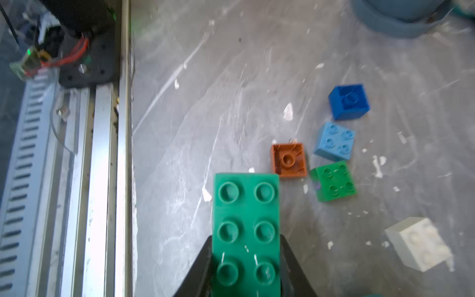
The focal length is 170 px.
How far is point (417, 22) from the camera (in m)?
0.229
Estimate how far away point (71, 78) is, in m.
0.221
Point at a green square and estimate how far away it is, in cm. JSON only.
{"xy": [330, 176], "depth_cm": 16.8}
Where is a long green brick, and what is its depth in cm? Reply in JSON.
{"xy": [246, 228], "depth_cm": 7.8}
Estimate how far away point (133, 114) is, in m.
0.214
